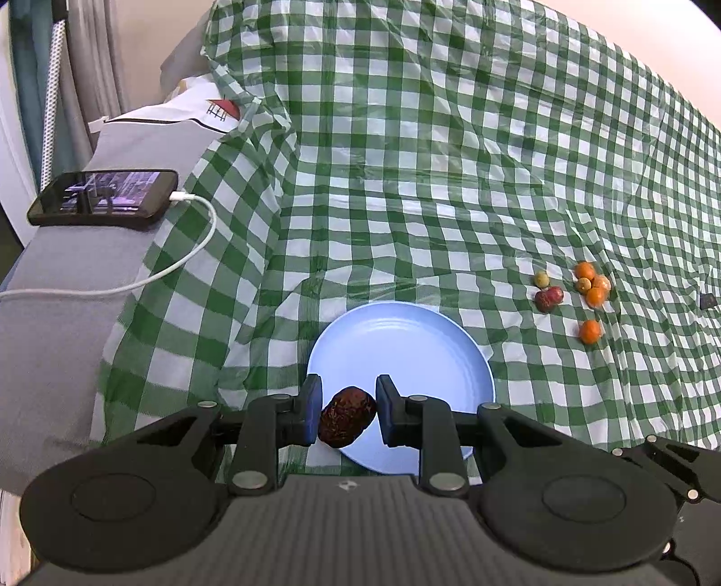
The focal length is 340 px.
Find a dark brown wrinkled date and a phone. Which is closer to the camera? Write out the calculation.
Dark brown wrinkled date: at (346, 417), depth ≈ 13.6 cm
Phone: at (104, 197), depth ≈ 23.9 cm
Comparison: 13.6 < 23.9
Closer: dark brown wrinkled date
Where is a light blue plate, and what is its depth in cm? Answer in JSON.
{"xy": [406, 347], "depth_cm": 37.5}
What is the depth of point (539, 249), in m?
0.528
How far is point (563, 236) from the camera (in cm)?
55.5
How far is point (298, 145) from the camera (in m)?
0.565
